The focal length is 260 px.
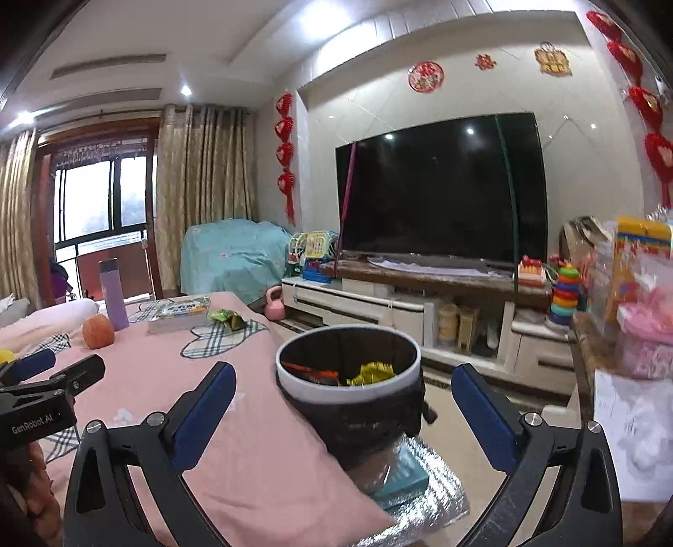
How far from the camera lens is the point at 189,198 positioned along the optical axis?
198.6 cm

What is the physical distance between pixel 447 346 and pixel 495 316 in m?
0.257

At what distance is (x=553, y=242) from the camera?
763 millimetres

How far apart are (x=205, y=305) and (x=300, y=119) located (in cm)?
172.9

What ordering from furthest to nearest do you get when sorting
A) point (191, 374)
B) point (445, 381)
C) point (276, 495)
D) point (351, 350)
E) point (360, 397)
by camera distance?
point (445, 381), point (351, 350), point (191, 374), point (360, 397), point (276, 495)

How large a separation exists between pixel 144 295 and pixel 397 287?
296.5 centimetres

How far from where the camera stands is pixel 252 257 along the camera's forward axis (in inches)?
67.07

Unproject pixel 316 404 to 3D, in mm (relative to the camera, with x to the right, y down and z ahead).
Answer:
(-27, 127, 263)

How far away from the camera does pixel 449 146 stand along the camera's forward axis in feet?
2.975

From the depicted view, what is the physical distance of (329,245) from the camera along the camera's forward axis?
5.215ft

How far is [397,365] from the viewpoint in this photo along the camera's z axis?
0.390m

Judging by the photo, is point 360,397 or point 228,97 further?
point 228,97

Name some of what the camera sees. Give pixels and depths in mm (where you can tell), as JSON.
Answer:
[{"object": "cluttered side table", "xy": [586, 345]}, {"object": "TV cabinet", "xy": [400, 303], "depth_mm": 1140}, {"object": "green wrapper", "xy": [227, 318], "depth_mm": 491}]

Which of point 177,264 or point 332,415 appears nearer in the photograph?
point 332,415

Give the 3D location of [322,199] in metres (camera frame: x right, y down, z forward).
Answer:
(-0.126, -0.622, 1.747)

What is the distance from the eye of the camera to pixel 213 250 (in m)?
1.724

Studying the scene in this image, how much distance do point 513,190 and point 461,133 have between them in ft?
1.070

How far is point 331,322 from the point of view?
1492 mm
